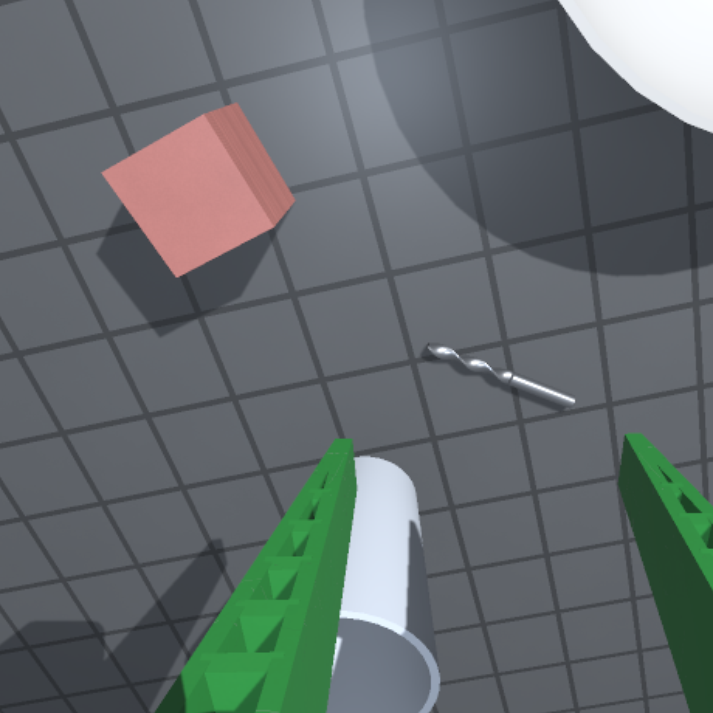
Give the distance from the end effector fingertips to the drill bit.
approx. 12.6 centimeters

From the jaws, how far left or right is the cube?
left by 8.7 centimeters

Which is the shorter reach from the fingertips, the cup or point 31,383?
the cup

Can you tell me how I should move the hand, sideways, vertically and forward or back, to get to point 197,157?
left by 8.6 centimeters, up by 5.5 centimeters, forward by 8.5 centimeters

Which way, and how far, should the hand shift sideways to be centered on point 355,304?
left by 4.6 centimeters

